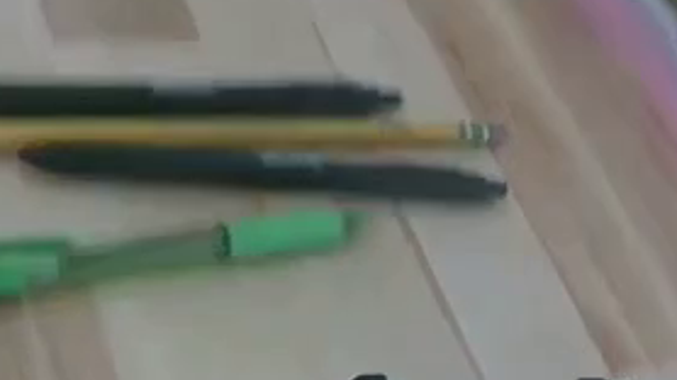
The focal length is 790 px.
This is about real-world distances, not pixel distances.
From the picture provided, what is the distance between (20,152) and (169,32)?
70 mm

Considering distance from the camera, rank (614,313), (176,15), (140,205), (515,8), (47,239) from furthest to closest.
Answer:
1. (515,8)
2. (176,15)
3. (614,313)
4. (140,205)
5. (47,239)

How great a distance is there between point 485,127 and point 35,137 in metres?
0.147

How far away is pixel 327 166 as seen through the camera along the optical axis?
0.243m

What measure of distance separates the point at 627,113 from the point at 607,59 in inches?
1.21

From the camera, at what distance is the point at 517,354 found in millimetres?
230

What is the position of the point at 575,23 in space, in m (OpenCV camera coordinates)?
(0.105, -0.073, 0.348)

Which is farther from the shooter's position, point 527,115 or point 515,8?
point 515,8

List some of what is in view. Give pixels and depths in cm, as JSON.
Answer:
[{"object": "loose pens", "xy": [286, 174], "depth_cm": 23.8}]

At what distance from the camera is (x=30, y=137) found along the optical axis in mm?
223

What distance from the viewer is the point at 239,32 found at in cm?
28.0

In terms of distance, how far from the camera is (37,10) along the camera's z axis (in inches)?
10.18

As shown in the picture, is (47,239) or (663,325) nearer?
(47,239)

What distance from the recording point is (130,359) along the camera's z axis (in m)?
0.196

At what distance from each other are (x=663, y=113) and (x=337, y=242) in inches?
6.44

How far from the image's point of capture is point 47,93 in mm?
232

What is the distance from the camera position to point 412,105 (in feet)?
0.930

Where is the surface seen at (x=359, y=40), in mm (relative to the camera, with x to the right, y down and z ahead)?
(8, -54, 296)
